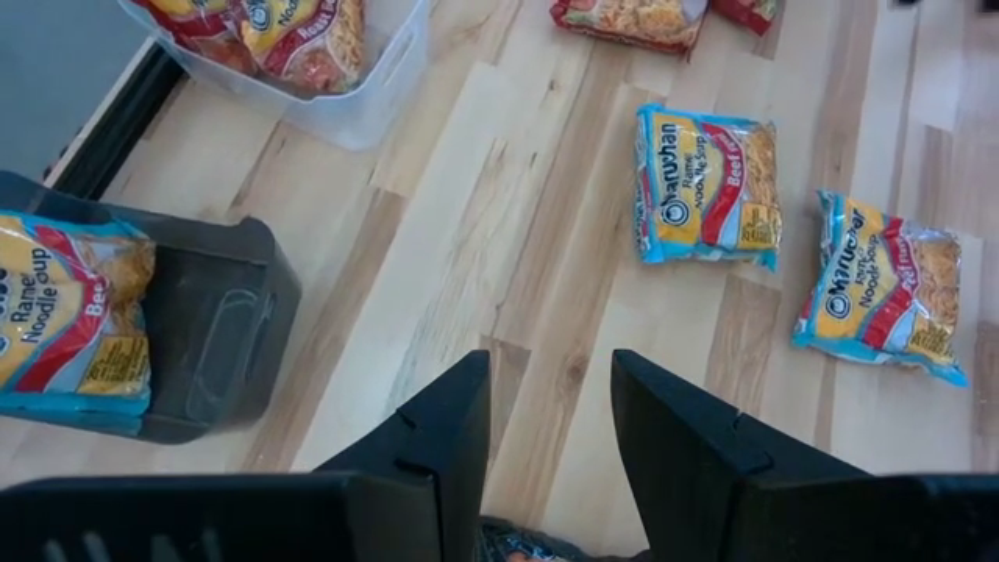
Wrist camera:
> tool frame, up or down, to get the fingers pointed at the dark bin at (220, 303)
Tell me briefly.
The gripper should go down.
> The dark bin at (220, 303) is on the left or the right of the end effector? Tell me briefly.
The dark bin at (220, 303) lies to the gripper's left.
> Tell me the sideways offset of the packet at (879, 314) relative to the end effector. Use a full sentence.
Taken left-right from the claw, the packet at (879, 314) is located 275 millimeters to the right.
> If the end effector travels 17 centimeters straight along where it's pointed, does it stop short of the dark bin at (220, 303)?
Yes
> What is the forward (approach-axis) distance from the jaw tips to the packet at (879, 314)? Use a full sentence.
The forward distance from the fingertips along the gripper's axis to the packet at (879, 314) is 255 millimeters.
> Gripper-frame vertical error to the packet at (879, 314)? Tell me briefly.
It's 95 millimeters down.
